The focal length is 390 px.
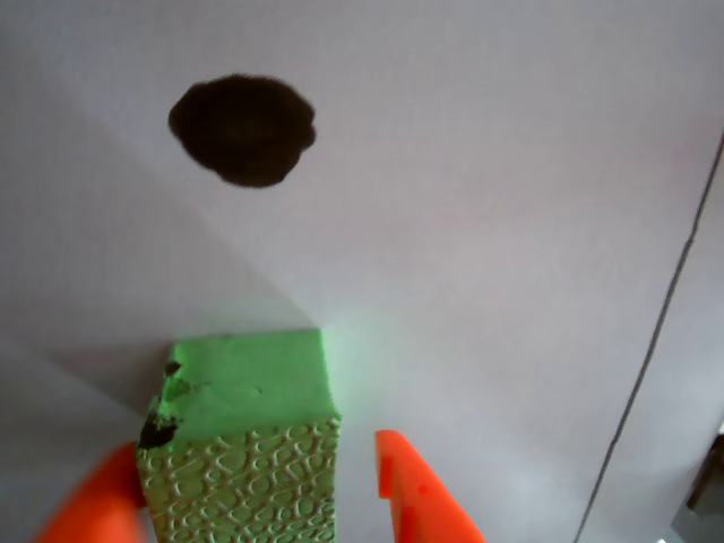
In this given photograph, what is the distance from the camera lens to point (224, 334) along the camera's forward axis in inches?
3.72

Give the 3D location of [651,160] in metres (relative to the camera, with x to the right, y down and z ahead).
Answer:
(0.068, -0.027, 0.091)

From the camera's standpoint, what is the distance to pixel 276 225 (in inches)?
3.38

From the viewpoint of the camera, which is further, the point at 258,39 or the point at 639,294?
the point at 639,294

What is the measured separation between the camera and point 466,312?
101mm

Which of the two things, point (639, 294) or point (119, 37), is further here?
point (639, 294)

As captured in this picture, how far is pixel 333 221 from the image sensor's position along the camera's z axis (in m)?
0.087

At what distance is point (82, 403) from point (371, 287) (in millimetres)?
77

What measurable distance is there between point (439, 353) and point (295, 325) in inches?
1.53

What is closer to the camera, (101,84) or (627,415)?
(101,84)

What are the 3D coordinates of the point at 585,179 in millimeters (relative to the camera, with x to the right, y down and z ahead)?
(52, -23, 91)

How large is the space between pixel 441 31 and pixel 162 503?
10.5cm

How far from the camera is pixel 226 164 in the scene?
8.0 centimetres

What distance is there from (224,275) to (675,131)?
4.26 inches

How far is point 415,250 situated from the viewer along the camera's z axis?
92 millimetres

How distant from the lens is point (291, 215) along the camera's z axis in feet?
0.281

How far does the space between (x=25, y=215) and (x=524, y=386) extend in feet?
0.418

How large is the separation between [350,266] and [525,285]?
0.045 m

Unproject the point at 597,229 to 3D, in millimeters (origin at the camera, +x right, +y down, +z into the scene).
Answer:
(58, -12, 96)

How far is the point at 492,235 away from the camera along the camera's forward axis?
0.094 m

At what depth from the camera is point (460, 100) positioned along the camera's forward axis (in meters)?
0.081
